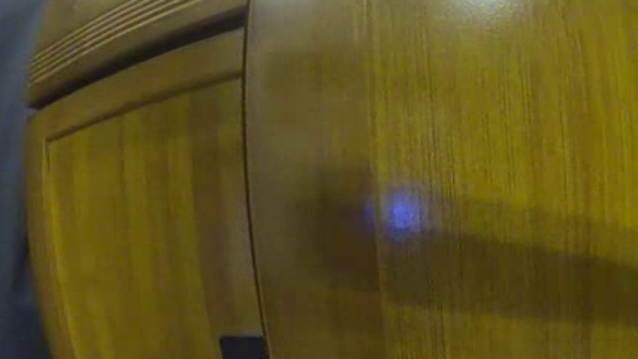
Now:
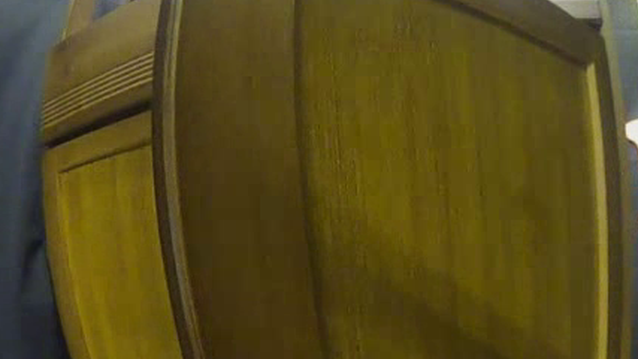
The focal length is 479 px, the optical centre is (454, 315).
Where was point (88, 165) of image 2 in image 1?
[88, 128]
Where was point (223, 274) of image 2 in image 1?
moved
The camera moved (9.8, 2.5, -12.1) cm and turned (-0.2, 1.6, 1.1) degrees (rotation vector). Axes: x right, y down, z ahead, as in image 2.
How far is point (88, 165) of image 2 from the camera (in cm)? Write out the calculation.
In image 1: (88, 128)
Lens distortion: too large to triangulate
Estimated depth ≈ 34.5 cm
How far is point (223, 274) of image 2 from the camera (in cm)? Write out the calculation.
In image 1: it moved, so can't triangulate
Estimated depth ≈ 12.7 cm
